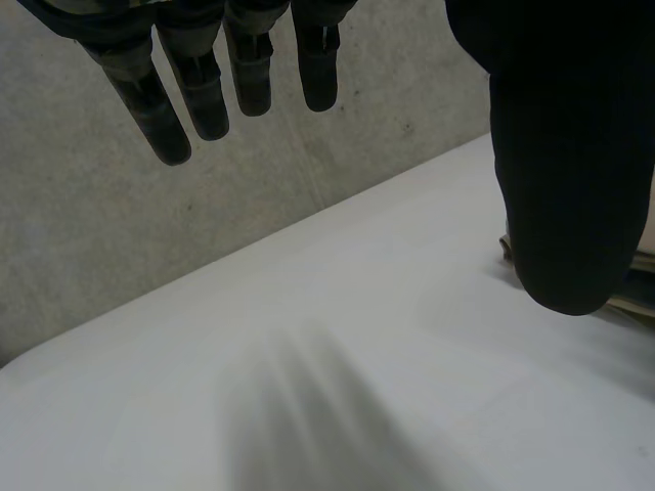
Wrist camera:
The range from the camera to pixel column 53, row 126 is 572 mm.
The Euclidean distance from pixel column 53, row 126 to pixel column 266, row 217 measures 338 mm.
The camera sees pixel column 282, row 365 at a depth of 316 mm.
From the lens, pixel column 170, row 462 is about 259 mm away.
